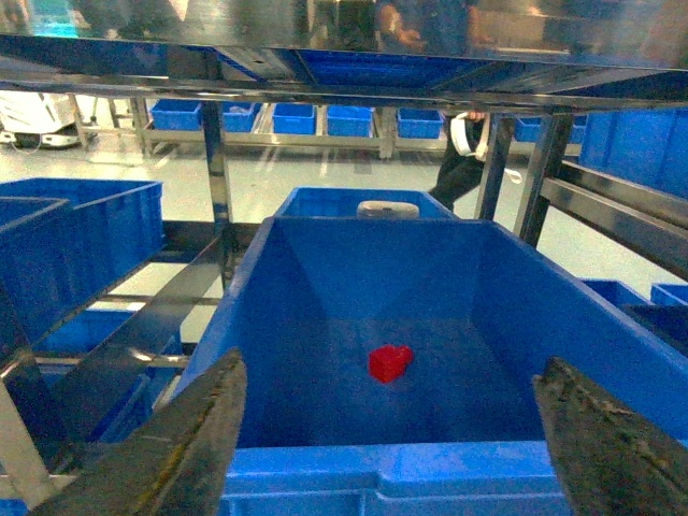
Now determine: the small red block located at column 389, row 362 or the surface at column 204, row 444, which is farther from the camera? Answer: the small red block located at column 389, row 362
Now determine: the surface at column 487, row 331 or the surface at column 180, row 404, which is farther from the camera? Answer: the surface at column 487, row 331
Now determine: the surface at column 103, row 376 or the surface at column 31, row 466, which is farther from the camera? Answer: the surface at column 103, row 376
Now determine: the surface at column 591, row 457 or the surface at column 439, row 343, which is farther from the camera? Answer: the surface at column 439, row 343
